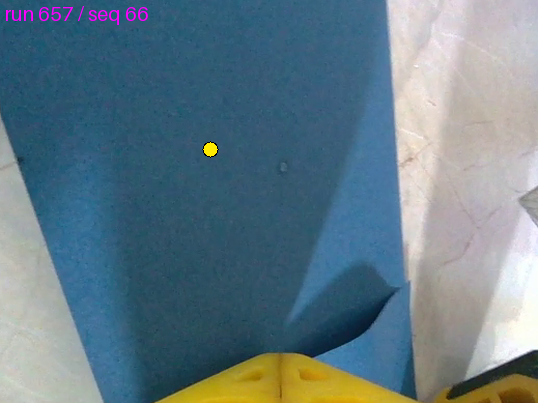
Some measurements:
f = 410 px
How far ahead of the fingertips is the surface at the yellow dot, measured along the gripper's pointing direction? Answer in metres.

0.018

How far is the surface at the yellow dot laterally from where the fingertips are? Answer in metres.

left 0.015

